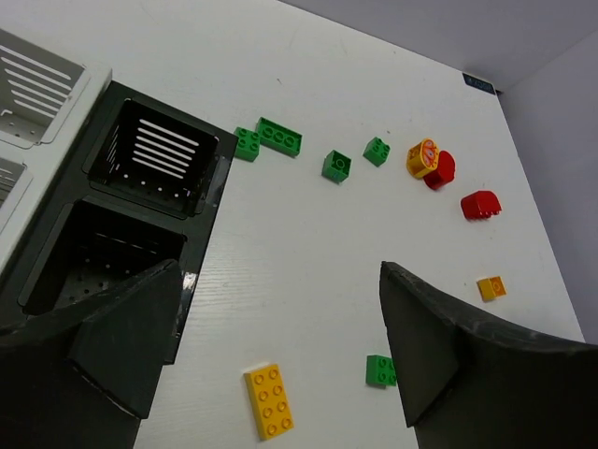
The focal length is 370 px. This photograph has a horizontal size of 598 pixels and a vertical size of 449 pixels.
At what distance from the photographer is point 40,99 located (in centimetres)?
31.0

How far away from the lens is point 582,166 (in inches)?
29.51

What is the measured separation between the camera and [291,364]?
0.406m

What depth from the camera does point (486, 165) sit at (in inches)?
28.82

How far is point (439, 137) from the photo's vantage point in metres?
0.687

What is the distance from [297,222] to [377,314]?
0.162 metres

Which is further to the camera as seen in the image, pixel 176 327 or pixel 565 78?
pixel 565 78

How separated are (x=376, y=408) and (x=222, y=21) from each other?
56.0cm

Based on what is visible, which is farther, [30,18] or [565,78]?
[565,78]

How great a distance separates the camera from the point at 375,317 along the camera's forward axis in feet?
1.571

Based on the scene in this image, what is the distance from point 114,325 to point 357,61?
65.8 cm

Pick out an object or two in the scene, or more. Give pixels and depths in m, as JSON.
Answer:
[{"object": "black container", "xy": [211, 192], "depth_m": 0.287}, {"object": "white container", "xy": [36, 79], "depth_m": 0.290}]

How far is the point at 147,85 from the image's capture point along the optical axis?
0.438 meters

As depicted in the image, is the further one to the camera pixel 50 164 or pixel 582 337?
pixel 582 337

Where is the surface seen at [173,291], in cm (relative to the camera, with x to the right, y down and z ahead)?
(-4.6, 2.4, 14.1)

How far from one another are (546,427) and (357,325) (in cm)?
42.0

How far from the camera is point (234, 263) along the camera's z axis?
41.5cm

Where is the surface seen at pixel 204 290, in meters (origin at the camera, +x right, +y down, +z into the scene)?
(-0.093, 0.066, 0.389)
